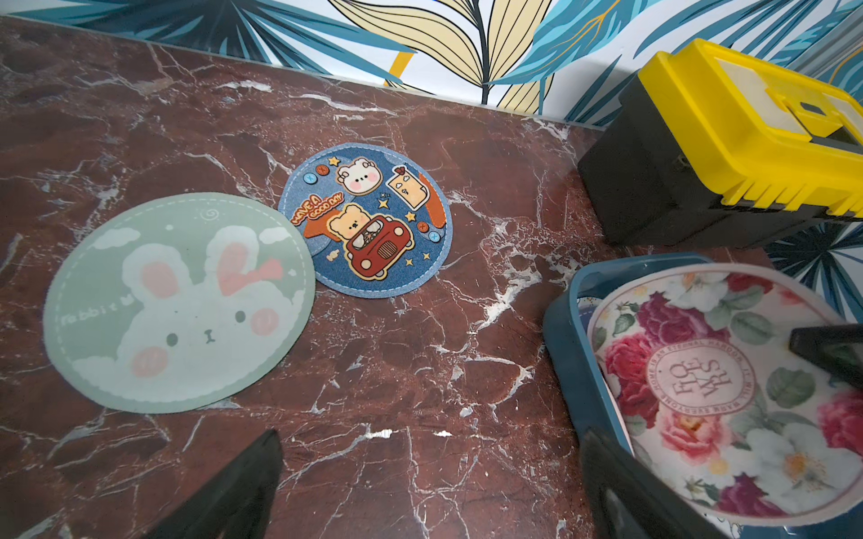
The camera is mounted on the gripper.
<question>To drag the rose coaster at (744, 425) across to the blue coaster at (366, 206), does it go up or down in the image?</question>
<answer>up</answer>
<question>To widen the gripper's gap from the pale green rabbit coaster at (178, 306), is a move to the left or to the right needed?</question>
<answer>right</answer>
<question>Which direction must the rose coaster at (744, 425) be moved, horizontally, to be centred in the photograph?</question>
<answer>left</answer>
